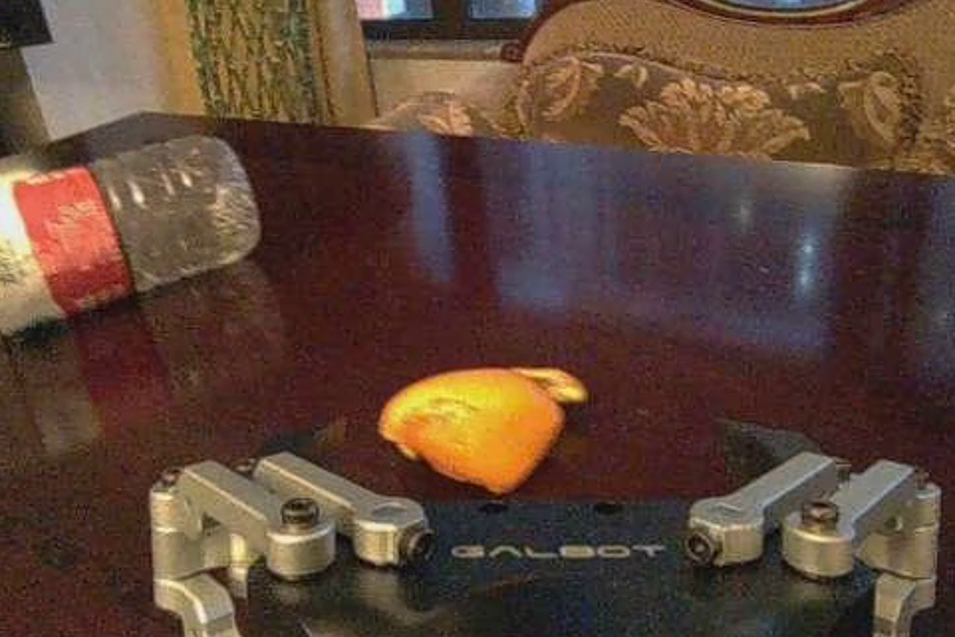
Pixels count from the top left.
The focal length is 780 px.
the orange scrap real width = 1.7 inches
